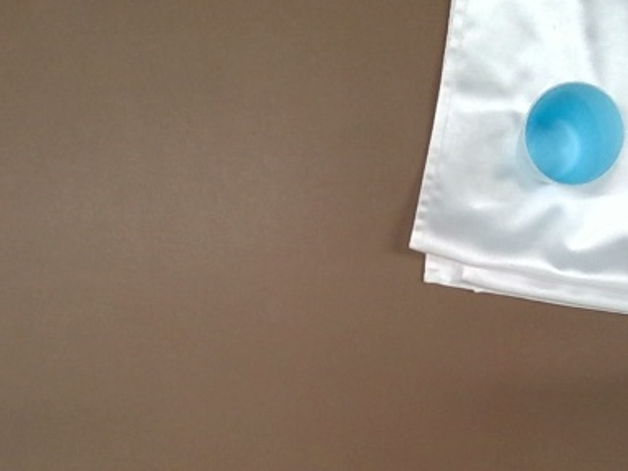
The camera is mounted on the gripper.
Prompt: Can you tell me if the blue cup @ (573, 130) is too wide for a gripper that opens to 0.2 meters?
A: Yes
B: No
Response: B

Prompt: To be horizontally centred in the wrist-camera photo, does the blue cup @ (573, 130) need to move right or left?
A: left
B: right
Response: A

